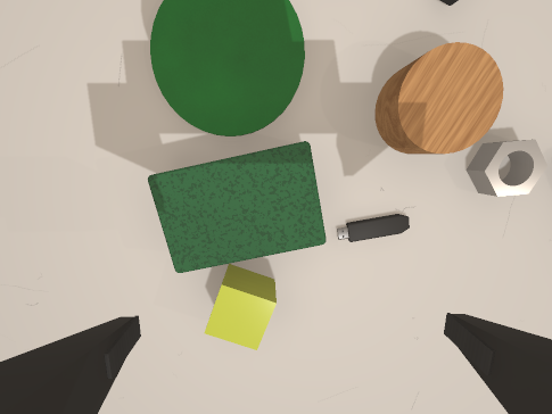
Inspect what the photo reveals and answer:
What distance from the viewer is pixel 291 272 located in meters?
0.206

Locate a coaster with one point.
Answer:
(227, 50)

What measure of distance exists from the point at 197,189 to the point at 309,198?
61 mm

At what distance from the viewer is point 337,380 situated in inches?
8.74

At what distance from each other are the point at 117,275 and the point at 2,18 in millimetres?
169

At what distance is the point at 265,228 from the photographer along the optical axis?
0.533 feet

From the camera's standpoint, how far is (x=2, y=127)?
182 mm

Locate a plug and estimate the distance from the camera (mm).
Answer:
(373, 228), 197 mm

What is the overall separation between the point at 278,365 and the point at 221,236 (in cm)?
12.5

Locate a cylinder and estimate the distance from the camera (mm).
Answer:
[441, 100], 158 mm

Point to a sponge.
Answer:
[239,207]

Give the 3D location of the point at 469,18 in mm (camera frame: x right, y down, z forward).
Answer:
(112, -109, 183)

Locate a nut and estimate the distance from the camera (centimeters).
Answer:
(518, 173), 19.2 centimeters

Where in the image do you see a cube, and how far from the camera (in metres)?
(242, 307), 0.171 metres

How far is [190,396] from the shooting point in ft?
0.723

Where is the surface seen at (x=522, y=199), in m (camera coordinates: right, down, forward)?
(0.164, -0.004, 0.203)

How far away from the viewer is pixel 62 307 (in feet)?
0.669

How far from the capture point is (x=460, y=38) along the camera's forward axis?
0.606 feet

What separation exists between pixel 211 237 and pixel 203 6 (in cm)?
13.1

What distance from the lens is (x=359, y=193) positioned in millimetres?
198
